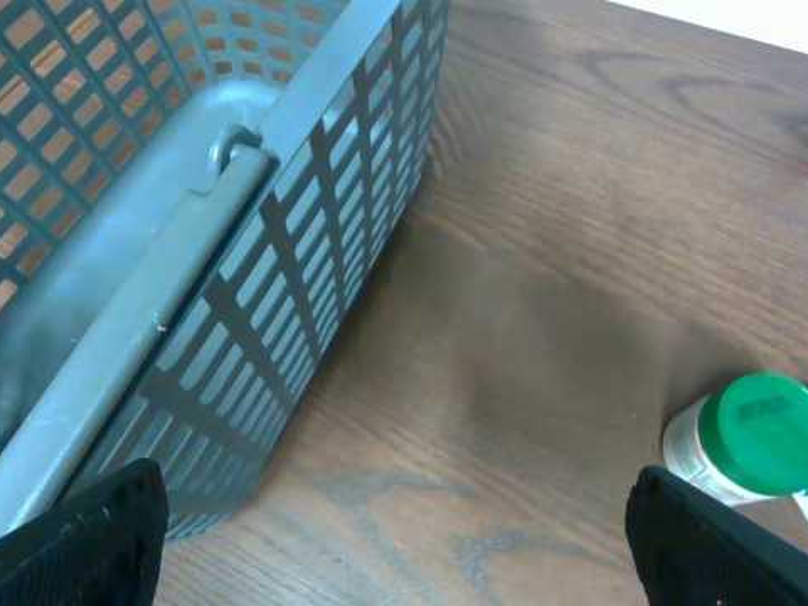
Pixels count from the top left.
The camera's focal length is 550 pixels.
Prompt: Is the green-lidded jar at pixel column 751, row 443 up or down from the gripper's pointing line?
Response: down

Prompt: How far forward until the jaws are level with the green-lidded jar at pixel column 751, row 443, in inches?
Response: 6.4

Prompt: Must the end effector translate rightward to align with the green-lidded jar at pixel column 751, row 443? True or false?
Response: true

